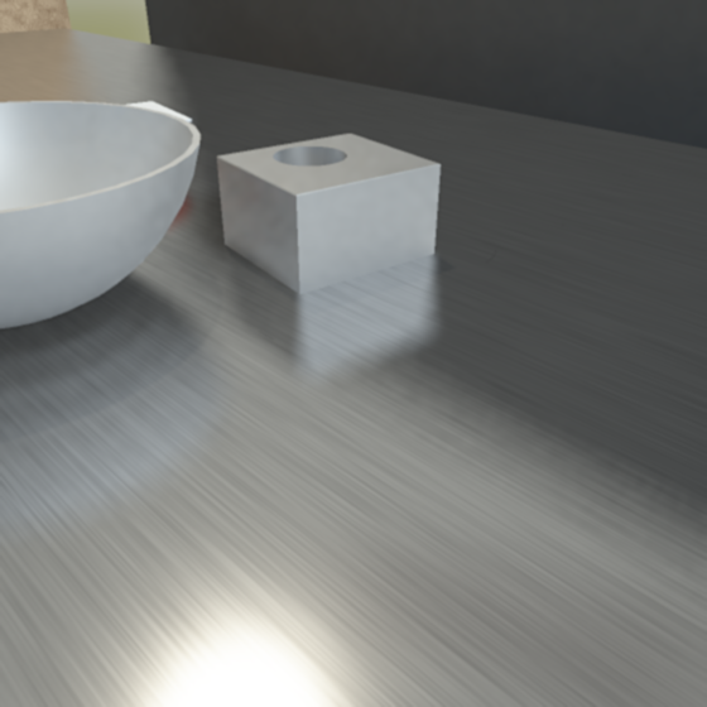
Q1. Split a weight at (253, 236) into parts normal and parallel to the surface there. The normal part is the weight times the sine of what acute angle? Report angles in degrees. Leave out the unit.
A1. 0

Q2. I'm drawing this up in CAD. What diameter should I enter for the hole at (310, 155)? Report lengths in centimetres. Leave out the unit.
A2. 3.6

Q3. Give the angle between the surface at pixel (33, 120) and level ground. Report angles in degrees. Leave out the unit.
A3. 73

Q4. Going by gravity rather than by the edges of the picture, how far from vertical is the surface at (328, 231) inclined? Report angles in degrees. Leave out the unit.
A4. 0

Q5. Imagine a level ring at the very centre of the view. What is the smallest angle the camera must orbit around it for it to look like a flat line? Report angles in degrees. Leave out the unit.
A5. 31

